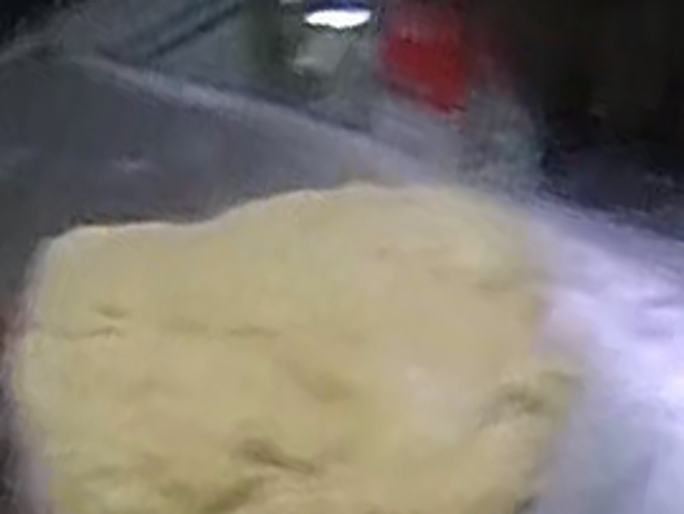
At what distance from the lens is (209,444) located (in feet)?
2.328

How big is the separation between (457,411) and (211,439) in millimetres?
102

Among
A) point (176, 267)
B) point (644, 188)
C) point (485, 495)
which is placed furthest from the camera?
point (644, 188)

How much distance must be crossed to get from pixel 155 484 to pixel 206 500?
0.070 feet

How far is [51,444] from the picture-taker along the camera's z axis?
28.38 inches

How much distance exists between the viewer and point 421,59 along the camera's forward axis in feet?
6.818

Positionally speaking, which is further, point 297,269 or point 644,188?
point 644,188

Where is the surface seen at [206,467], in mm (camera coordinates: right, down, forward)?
(-54, 84, 704)

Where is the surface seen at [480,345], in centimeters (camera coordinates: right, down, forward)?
(6.1, 3.9, 76.0)

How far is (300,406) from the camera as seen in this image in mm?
716

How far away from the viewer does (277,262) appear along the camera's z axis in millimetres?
773

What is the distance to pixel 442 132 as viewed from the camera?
7.028ft

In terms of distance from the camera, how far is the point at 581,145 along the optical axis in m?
2.171

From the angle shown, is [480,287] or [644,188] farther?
[644,188]

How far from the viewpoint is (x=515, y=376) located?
2.472 ft

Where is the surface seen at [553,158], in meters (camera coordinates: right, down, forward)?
(0.268, -0.125, 2.181)

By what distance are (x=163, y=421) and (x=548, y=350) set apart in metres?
0.176

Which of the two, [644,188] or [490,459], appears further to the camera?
[644,188]

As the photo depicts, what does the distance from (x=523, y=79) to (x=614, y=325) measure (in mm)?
1368

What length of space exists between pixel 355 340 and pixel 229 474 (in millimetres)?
79

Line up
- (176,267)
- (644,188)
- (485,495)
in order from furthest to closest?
1. (644,188)
2. (176,267)
3. (485,495)

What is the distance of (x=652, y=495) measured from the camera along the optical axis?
73.1 cm
